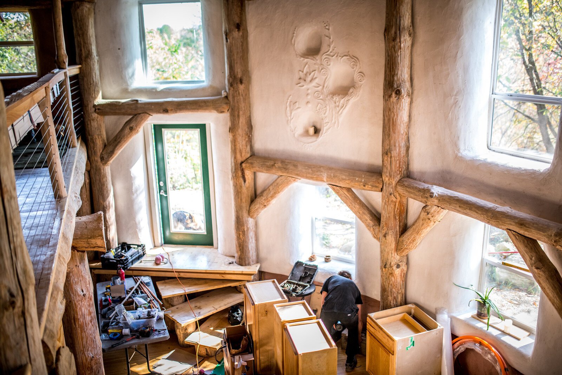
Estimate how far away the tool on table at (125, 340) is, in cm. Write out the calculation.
Opposite edges: (110, 346), (139, 335)
Actual size: about 33.4 cm
Apparent size = sqrt((139 - 110)^2 + (346 - 335)^2) = 31 px
Focal length: about 450 px
Distance from the camera = focal length * actual size / apparent size = 450 * 33.4 / 31 = 484.8 cm
